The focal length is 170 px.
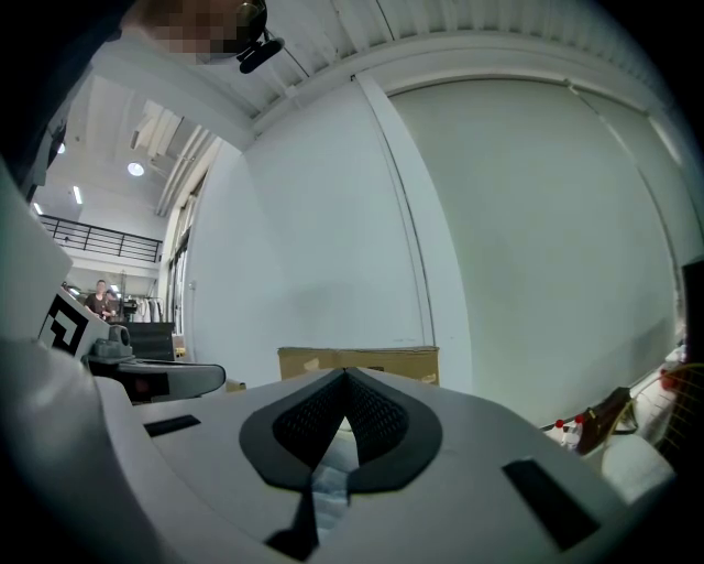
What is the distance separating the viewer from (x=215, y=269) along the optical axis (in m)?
1.037

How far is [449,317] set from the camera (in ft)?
1.304

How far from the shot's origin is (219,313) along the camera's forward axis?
3.079 feet

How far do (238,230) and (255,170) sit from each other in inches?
19.35

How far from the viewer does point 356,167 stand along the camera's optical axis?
2.021 feet

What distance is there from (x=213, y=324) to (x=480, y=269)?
60.11 inches

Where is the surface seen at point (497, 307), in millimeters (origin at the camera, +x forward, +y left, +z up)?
(422, -457, -75)

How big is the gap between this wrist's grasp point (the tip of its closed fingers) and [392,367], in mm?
384

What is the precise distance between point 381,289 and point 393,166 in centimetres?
46.4

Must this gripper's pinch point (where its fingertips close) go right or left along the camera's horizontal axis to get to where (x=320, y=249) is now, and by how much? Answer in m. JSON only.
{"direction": "left", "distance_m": 0.115}

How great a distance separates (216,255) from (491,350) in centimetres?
167.2

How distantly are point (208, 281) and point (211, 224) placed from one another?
0.561 meters

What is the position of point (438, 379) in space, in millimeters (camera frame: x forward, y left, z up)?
(371, -225, -250)

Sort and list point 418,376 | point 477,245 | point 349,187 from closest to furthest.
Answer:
point 418,376 → point 477,245 → point 349,187

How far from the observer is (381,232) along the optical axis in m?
0.538

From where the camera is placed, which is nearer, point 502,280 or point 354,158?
point 502,280

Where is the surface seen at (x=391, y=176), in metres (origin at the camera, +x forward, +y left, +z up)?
(0.549, -0.145, 0.399)

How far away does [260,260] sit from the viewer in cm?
78.7

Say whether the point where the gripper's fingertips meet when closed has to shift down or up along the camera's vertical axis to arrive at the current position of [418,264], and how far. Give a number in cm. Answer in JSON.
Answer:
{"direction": "up", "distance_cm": 10.8}

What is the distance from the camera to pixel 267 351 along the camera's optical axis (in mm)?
692

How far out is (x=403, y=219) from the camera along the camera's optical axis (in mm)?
513

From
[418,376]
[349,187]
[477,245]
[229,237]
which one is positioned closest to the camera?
[418,376]

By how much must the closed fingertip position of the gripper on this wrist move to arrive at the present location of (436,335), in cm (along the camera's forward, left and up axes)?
(29.9, -23.1, -8.4)

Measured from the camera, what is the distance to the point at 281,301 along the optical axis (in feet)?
2.253

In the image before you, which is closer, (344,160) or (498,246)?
(498,246)

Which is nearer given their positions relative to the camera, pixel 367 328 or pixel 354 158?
pixel 367 328

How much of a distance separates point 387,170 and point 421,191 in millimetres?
184
